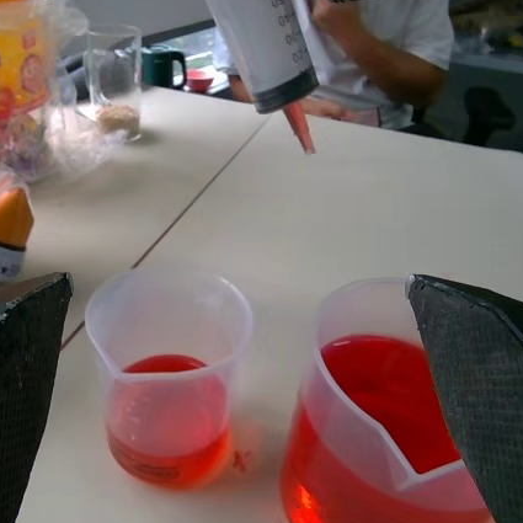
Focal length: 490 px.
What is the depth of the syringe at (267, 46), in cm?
25.2
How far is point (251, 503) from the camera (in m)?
0.237
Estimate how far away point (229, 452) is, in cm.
25.9
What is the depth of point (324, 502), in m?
0.193
